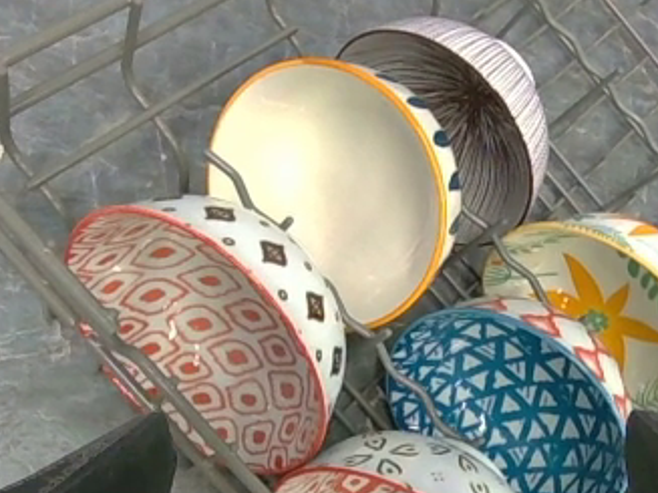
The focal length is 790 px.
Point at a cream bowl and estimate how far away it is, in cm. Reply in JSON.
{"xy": [335, 147], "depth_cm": 32.2}
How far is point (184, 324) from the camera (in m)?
0.334
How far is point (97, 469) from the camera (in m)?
0.120
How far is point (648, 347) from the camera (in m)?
0.395
